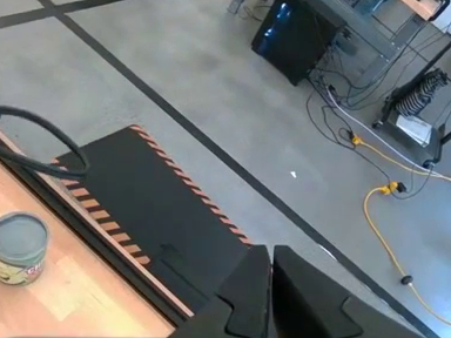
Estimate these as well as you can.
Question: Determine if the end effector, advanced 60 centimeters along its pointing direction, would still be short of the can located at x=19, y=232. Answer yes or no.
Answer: No

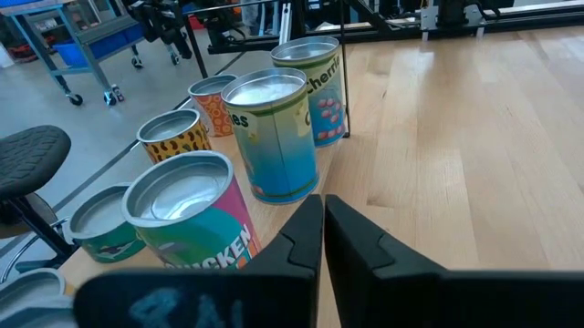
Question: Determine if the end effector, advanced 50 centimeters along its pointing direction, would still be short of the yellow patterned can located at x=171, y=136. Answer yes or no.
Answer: No

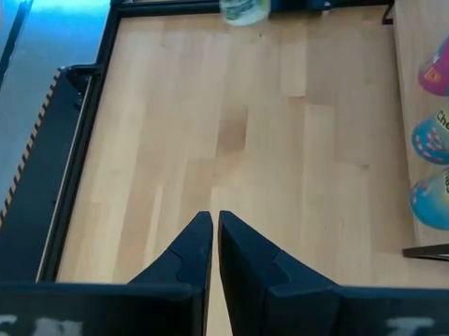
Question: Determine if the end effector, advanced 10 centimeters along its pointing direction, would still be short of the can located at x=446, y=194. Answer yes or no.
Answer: Yes

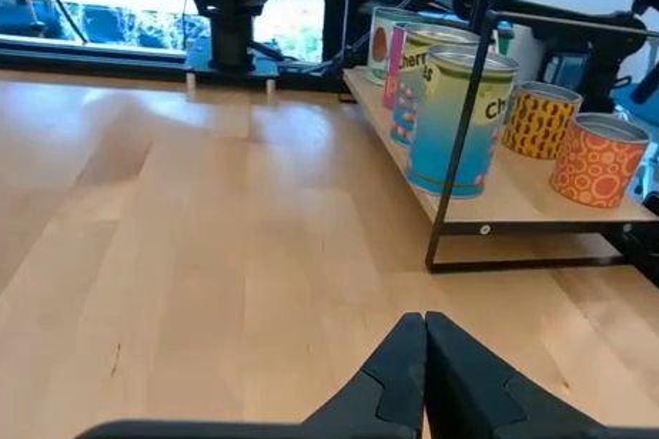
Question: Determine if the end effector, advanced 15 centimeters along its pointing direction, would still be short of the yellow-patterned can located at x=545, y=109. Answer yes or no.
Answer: Yes

